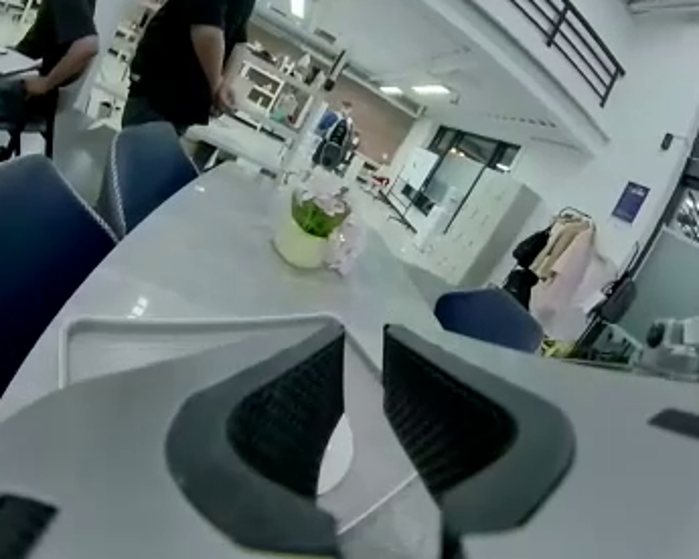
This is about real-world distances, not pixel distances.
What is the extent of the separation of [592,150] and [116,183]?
15.266ft

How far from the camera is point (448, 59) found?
10.280 feet

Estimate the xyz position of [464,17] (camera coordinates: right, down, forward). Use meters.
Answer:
(1.055, -2.295, 1.942)

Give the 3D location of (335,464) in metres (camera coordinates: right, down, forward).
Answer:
(-0.017, 0.202, 0.330)

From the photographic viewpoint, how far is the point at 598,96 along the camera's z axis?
108.55 inches

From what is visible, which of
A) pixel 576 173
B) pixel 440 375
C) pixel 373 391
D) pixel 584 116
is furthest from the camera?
pixel 576 173

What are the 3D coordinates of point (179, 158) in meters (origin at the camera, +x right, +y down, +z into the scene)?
(-0.463, -0.295, 0.717)

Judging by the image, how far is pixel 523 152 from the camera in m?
4.24

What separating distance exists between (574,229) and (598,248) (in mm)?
526

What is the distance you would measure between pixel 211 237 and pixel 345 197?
0.28 meters

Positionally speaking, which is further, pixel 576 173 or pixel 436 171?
pixel 436 171

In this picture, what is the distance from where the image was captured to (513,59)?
225.9 centimetres

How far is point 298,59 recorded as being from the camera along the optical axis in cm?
232.0

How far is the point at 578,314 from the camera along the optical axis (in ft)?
9.33

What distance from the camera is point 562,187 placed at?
352.1 centimetres

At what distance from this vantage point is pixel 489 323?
38.65 inches

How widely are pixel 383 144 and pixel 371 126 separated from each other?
441mm

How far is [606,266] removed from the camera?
2.71 m

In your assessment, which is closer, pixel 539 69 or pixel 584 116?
pixel 539 69

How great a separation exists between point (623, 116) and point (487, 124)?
2409mm

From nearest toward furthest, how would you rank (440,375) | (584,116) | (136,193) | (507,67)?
1. (440,375)
2. (136,193)
3. (507,67)
4. (584,116)

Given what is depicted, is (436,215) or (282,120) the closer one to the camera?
(282,120)

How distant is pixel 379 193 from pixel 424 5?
3882 mm
